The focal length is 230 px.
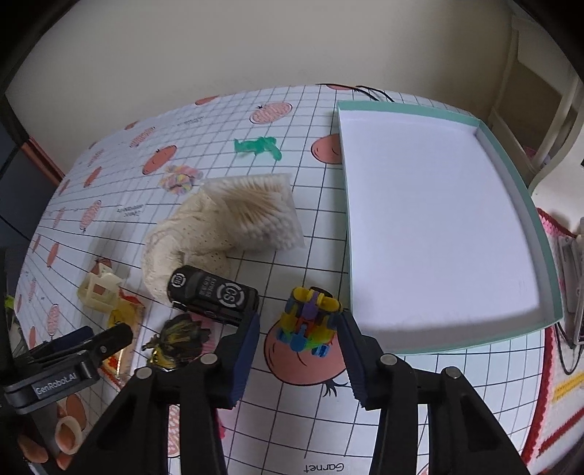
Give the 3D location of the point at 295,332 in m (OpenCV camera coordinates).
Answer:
(0.000, 0.046, 0.133)

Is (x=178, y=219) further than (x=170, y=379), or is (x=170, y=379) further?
(x=178, y=219)

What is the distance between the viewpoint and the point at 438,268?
16.4 centimetres

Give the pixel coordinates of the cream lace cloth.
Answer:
(182, 244)

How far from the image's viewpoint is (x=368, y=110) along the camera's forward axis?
9.62 inches

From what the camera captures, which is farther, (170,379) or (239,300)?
(239,300)

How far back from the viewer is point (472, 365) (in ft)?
0.418

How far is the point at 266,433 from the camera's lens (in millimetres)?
132

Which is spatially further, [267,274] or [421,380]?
[267,274]

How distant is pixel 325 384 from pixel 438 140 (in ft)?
1.023

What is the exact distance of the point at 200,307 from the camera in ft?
0.487

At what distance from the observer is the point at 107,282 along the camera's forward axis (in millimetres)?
177

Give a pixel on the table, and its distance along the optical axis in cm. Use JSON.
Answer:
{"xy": [299, 430], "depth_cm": 13.1}

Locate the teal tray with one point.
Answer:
(541,235)

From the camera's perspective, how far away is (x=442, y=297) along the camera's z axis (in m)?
0.154

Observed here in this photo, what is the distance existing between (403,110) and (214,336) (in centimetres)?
34.8

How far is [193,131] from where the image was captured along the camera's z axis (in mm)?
319

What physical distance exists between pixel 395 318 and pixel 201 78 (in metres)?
0.624

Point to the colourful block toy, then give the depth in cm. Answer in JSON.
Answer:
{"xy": [310, 318], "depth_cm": 13.1}

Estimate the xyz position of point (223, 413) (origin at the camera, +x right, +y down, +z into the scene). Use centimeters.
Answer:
(-5.8, 12.4, 14.2)

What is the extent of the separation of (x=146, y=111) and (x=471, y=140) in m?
0.815
